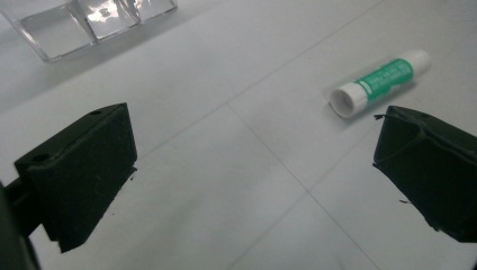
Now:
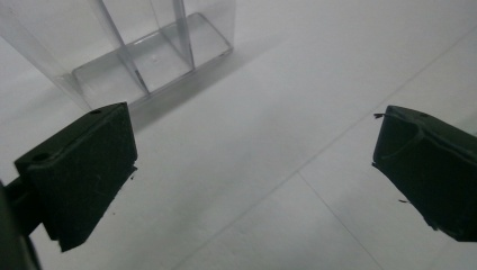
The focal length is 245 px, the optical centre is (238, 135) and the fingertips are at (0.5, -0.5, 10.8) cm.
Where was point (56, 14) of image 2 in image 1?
out of view
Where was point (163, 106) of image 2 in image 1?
[110, 52]
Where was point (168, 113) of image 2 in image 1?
[114, 56]
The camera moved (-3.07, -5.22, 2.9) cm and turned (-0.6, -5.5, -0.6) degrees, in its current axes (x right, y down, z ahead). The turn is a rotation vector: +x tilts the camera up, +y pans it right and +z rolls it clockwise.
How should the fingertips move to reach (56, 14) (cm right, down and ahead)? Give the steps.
Same point in image 1: out of view, so can't triangulate
Depth by eye ~ 14.3 cm
Right of the camera ~ -10.7 cm
Down from the camera ~ -7.2 cm
From the fingertips = (right, down, depth) - fingertips = (-10.7, -7.2, 14.3) - (0.5, -0.5, 10.8) = (-11.2, -6.7, 3.5) cm
Is that point where the fingertips would close? no
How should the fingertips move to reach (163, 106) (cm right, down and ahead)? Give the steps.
Same point in image 1: (110, 52)
Lens distortion: small
Without the rotation = (110, 52) rotated by (0.6, 5.5, 0.6) degrees = (139, 52)
Parallax in y = 52 - 106 = -54 px
Pixels from centre = 52 - 135 = -83 px
Depth = (focal length * move down - pixels from centre * move ahead) / parallax = (245 * (-5.22) - (-83) * 2.9) / (-54) = (-1278.9 - (-240.7)) / (-54) = -1038.2 / (-54) = 19.2 cm
Right of the camera = (x - centre x) * depth / focal length = (163 - 238) * 19.2 / 245 = -5.9 cm
Down from the camera = (y - centre y) * depth / focal length = (106 - 135) * 19.2 / 245 = -2.3 cm
From the fingertips = (right, down, depth) - fingertips = (-5.9, -2.3, 19.2) - (0.5, -0.5, 10.8) = (-6.4, -1.8, 8.4) cm
Is that point where the fingertips would close? no
